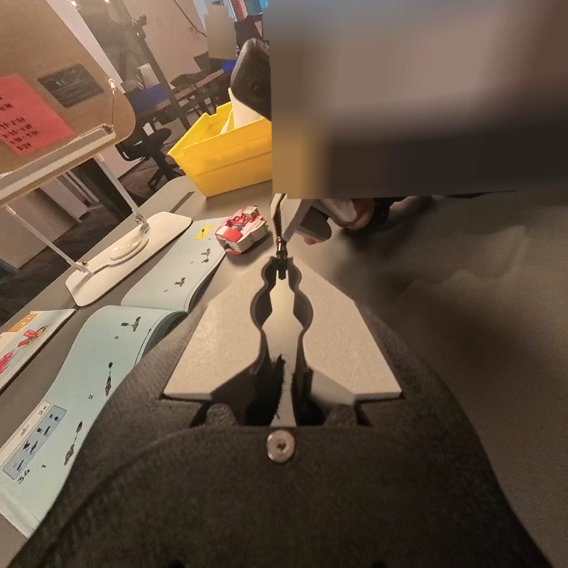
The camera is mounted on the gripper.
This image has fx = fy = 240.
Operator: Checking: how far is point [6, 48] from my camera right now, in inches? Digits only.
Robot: 12.0
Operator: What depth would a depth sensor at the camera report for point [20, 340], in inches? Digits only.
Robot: 13.7
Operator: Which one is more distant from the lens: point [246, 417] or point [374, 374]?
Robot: point [246, 417]
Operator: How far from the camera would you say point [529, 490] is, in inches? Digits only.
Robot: 4.4
